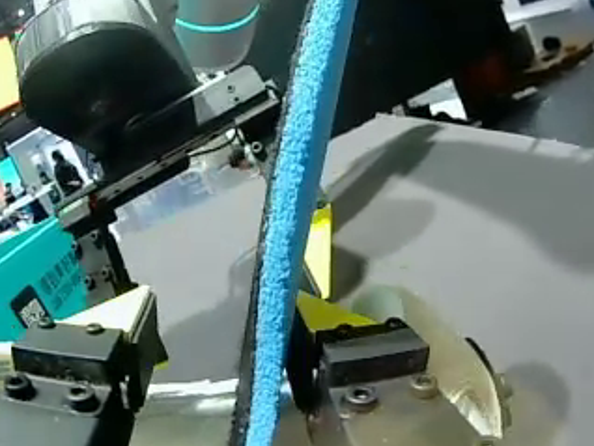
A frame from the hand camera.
I want to know how far point (223, 133) is from the camera. Reply in plain English. Answer: That's 18.2 centimeters.
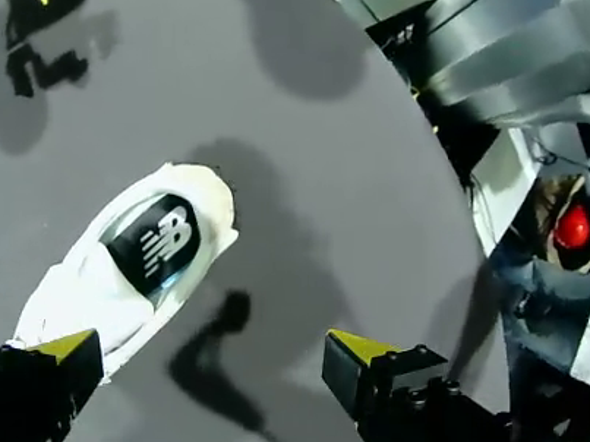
I want to know how far the shoe at (136, 261) is from the camera. Reply in plain English. Answer: That's 22.8 centimeters.
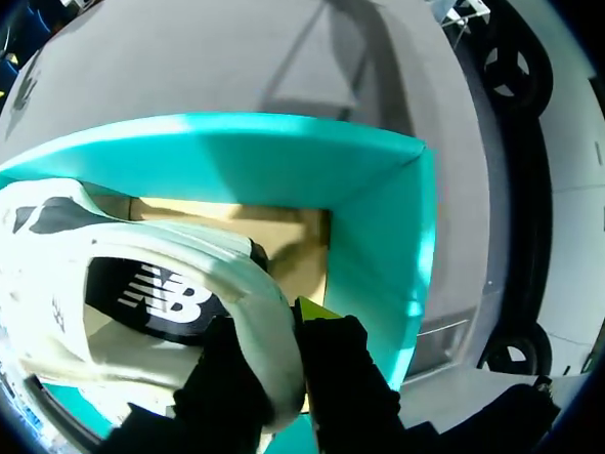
I want to know how far point (338, 243) is from the camera. Reply in plain English. Answer: That's 18.1 centimeters.
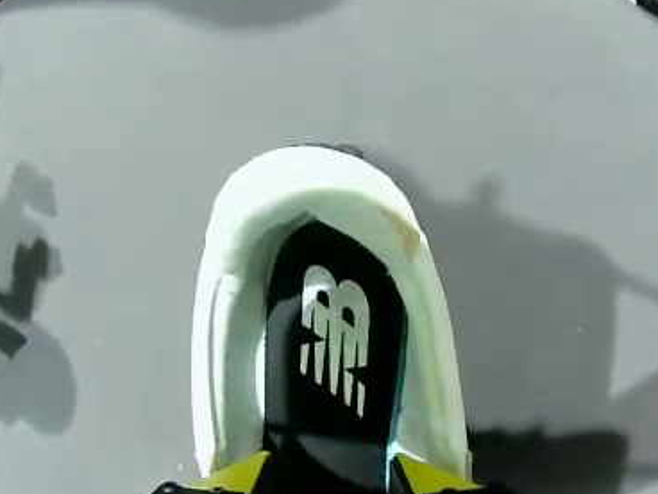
I want to know how far point (487, 269) is from the camera. Reply in plain English. Answer: That's 19.0 centimeters.
